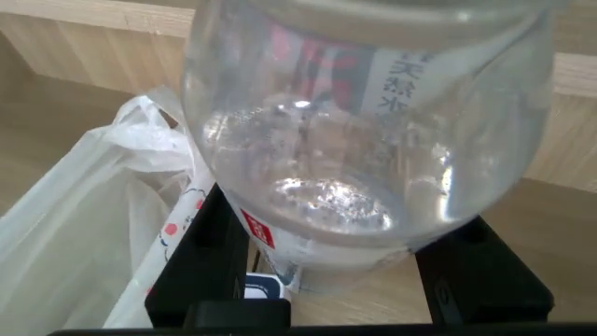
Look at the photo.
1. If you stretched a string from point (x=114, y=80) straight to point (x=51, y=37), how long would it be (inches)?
About 4.9in
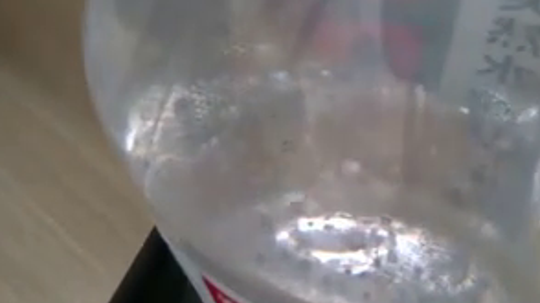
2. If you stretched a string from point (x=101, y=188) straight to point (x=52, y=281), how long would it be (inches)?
About 2.7in
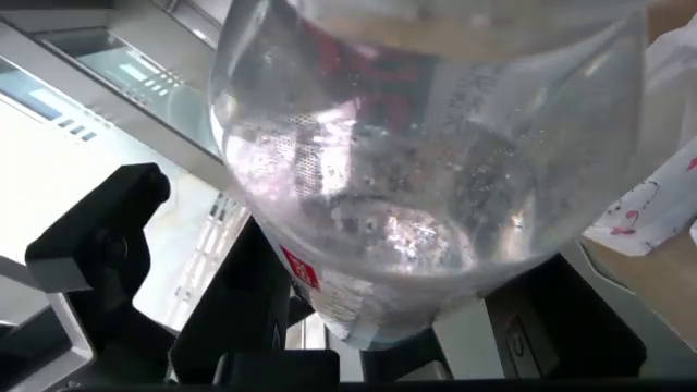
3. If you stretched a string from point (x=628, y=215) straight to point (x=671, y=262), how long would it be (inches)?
About 3.4in
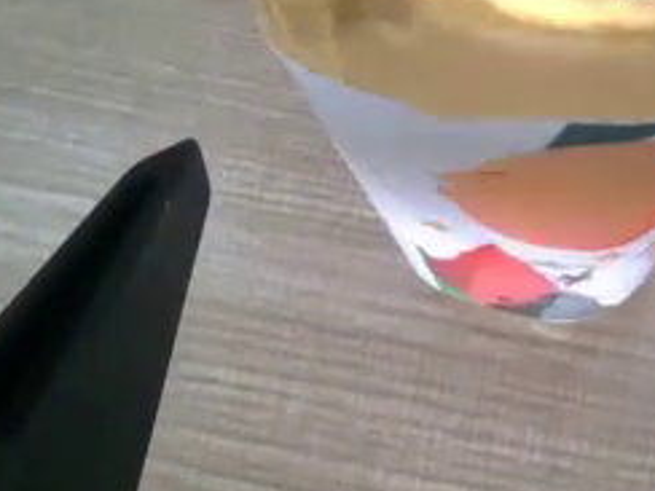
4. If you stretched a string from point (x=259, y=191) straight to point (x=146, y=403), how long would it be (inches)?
About 4.7in
